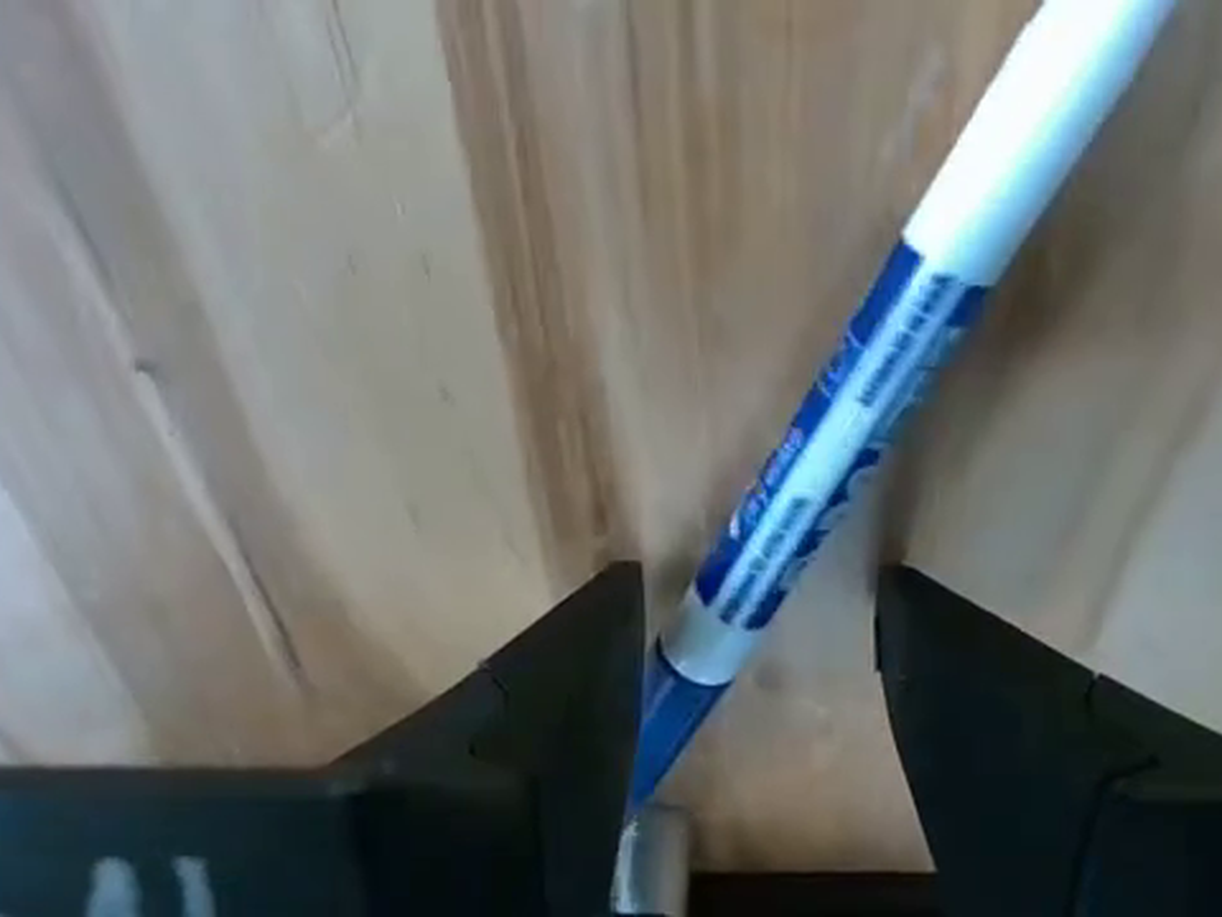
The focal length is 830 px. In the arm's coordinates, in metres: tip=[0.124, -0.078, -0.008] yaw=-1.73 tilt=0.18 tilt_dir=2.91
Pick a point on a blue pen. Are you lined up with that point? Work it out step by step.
Blue pen: at (897, 383)
Going straight down, the gripper lands at: (777, 611)
Gap right in the picture ≈ 0.010 m
Gap up in the picture ≈ 0.036 m
Picture right, in the arm's axes = (cos(yaw), sin(yaw)) = (cos(-1.73), sin(-1.73)) = (-0.159, -0.987)
Picture up, in the arm's axes = (-sin(yaw), cos(yaw)) = (0.987, -0.159)
Move = gap right × picture right + gap up × picture up = 0.010 × (-0.159, -0.987) + 0.036 × (0.987, -0.159) = (0.034, -0.016) m
Target = tip + move = (0.124, -0.078) + (0.034, -0.016) = (0.158, -0.094) m
Distance to move = √(0.034² + (-0.016)²) = 0.038 m
Lined up (within 0.02 m)? 0.038 ≥ 0.02, so no
